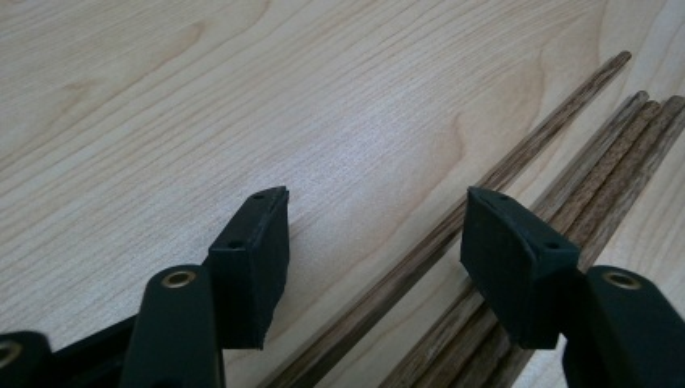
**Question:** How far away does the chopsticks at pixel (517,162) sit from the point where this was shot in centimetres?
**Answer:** about 12.5 centimeters

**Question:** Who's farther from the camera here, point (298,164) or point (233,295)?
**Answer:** point (298,164)

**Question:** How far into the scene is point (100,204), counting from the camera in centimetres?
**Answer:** about 10.9 centimeters

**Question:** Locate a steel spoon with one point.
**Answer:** not in this picture

